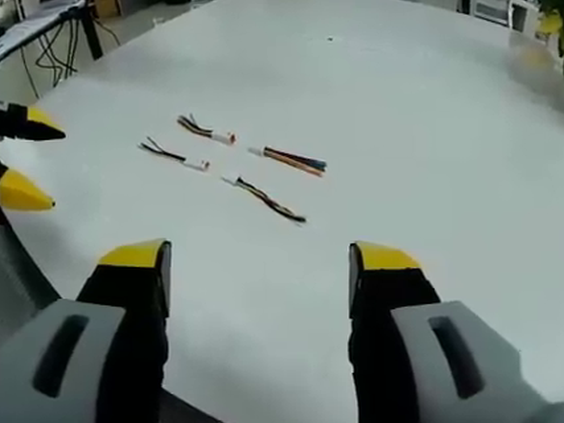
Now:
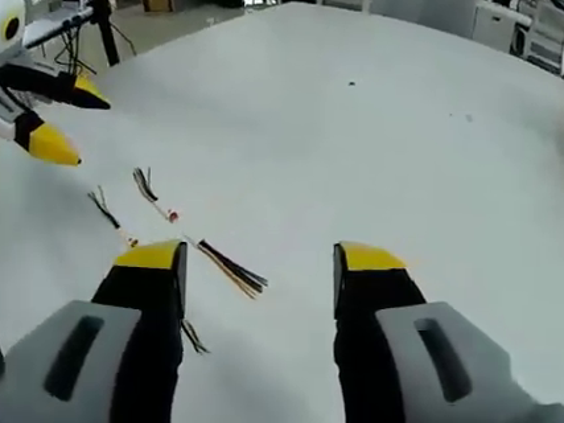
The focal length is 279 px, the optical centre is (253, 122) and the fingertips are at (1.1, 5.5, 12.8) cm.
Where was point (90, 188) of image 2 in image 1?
[140, 140]
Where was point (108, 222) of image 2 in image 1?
[171, 159]
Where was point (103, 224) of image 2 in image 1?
[166, 161]
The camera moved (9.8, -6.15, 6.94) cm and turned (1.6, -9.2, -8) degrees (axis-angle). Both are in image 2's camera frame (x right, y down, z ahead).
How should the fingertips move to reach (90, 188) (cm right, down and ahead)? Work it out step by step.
Same point in image 1: (140, 140)
Lens distortion: too large to triangulate
Estimated depth ≈ 28.2 cm
Right of the camera ≈ -19.3 cm
Down from the camera ≈ 7.7 cm
Offset = (right, down, depth) - fingertips = (-19.3, 7.7, 28.2) - (1.1, 5.5, 12.8) = (-20.4, 2.2, 15.4) cm
Between the fingers? no
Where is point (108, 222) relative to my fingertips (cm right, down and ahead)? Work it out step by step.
Same point in image 1: (171, 159)
Lens distortion: too large to triangulate
Estimated depth ≈ 24.2 cm
Right of the camera ≈ -14.7 cm
Down from the camera ≈ 10.1 cm
Offset = (right, down, depth) - fingertips = (-14.7, 10.1, 24.2) - (1.1, 5.5, 12.8) = (-15.8, 4.6, 11.4) cm
Between the fingers? no
